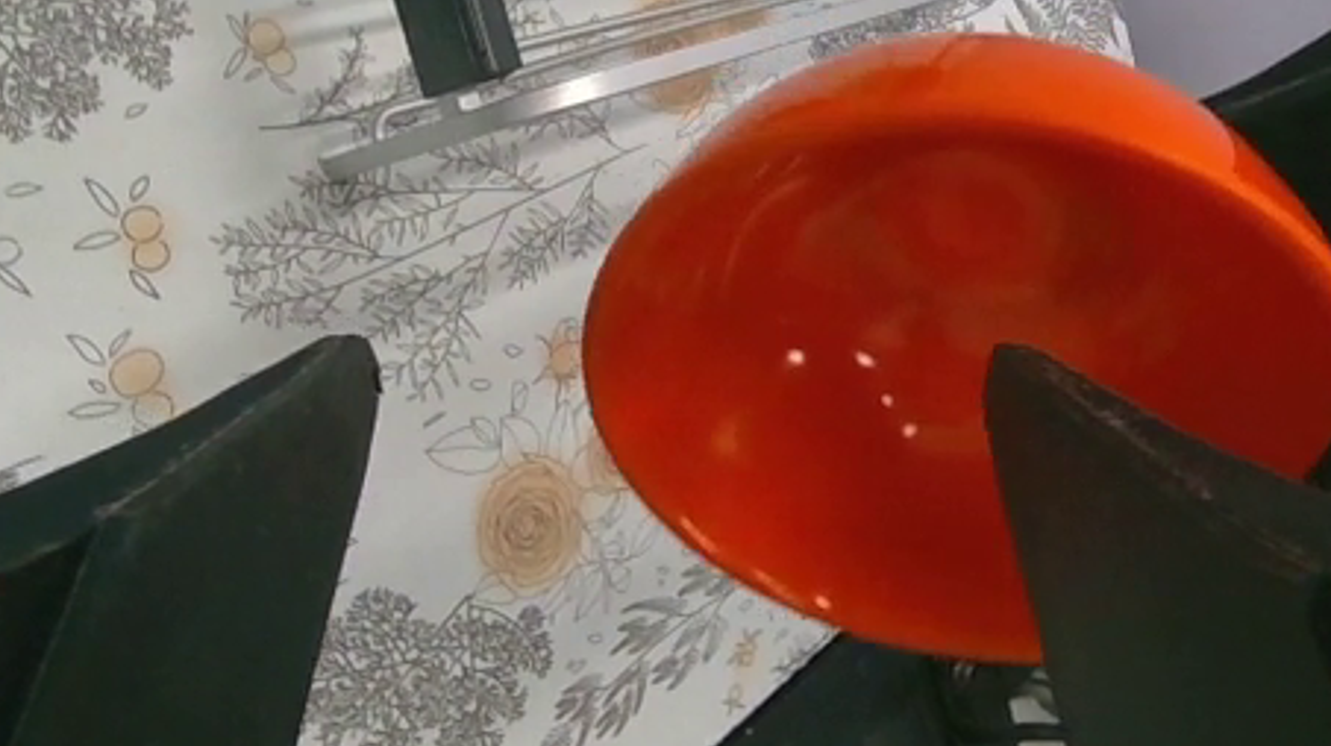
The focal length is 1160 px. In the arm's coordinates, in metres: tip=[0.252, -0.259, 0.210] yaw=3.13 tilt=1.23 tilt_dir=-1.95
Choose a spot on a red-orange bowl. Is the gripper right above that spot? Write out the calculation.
Red-orange bowl: at (935, 198)
Going straight down, the gripper lands at: (131, 405)
Gap right in the picture ≈ 0.052 m
Gap up in the picture ≈ 0.031 m
Picture right, in the arm's axes = (cos(yaw), sin(yaw)) = (cos(3.13), sin(3.13)) = (-1.000, 0.012)
Picture up, in the arm's axes = (-sin(yaw), cos(yaw)) = (-0.012, -1.000)
Move = gap right × picture right + gap up × picture up = 0.052 × (-1.000, 0.012) + 0.031 × (-0.012, -1.000) = (-0.052, -0.030) m
New position = tip + move = (0.252, -0.259) + (-0.052, -0.030) = (0.200, -0.289) m
Length of the move = √((-0.052)² + (-0.030)²) = 0.060 m
Lined up (within 0.02 m)? 0.060 ≥ 0.02, so no
